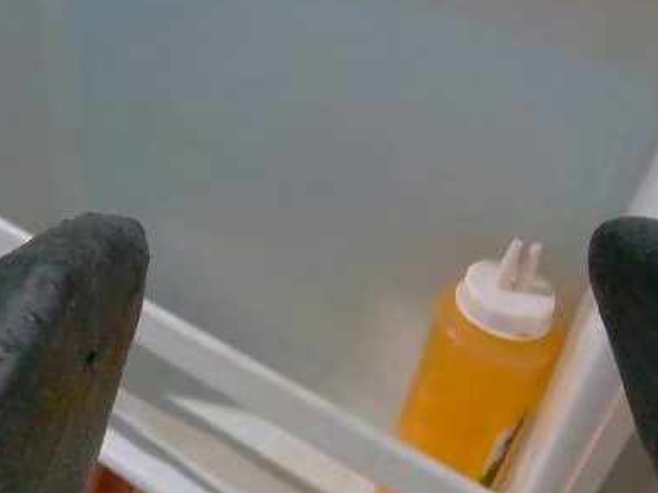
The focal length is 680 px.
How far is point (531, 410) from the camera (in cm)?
26.8
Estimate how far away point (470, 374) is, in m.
0.264
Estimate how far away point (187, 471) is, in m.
0.345
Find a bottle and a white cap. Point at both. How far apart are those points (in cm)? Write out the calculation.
Bottle: pixel (495, 340), depth ≈ 25.5 cm
White cap: pixel (502, 298), depth ≈ 25.1 cm
Offset across the image ≈ 1.7 cm
Depth offset = 25.5 − 25.1 = 0.4 cm
Distance = √(offset across the image² + depth offset²) = √(1.7² + 0.4²) = 1.7 cm
